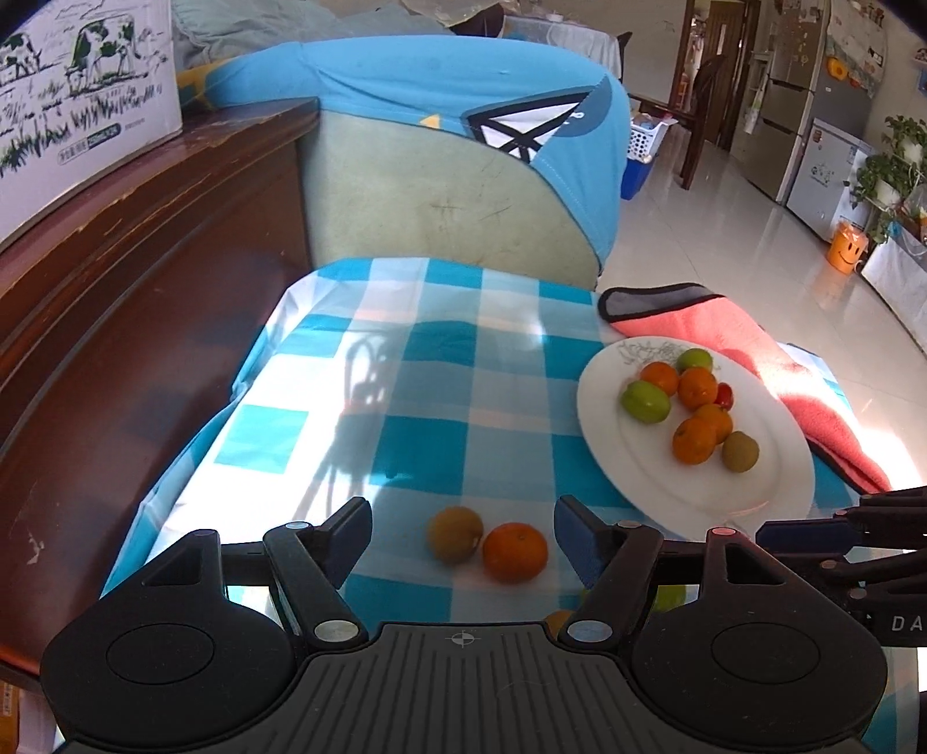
Using clock directions with 12 straight ahead, is the pink towel near (x=690, y=312) nearer 9 o'clock or 3 o'clock for someone in front of the camera facing it?
A. 3 o'clock B. 9 o'clock
Answer: B
Is the strip of image to the left of the white plate near (x=690, y=501) narrower than the strip to its right?
A. yes B. no
Answer: B
